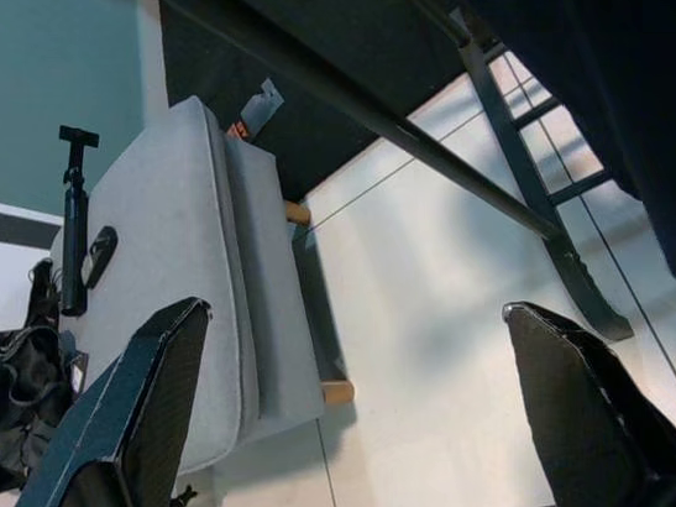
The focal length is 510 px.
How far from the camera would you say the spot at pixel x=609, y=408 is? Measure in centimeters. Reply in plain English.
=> In camera coordinates, the spot at pixel x=609, y=408 has a depth of 7.5cm.
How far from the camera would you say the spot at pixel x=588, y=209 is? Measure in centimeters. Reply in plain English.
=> In camera coordinates, the spot at pixel x=588, y=209 has a depth of 67.6cm.
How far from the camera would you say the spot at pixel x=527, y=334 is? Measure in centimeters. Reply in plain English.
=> In camera coordinates, the spot at pixel x=527, y=334 has a depth of 10.6cm.
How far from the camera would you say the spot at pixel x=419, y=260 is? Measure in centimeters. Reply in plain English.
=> In camera coordinates, the spot at pixel x=419, y=260 has a depth of 86.1cm.
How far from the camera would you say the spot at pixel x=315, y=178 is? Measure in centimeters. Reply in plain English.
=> In camera coordinates, the spot at pixel x=315, y=178 has a depth of 109.7cm.
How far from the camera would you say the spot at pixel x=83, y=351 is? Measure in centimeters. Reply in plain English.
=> In camera coordinates, the spot at pixel x=83, y=351 has a depth of 86.2cm.
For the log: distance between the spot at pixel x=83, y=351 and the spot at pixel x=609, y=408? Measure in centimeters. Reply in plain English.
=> From the spot at pixel x=83, y=351 to the spot at pixel x=609, y=408 it is 93.4cm.
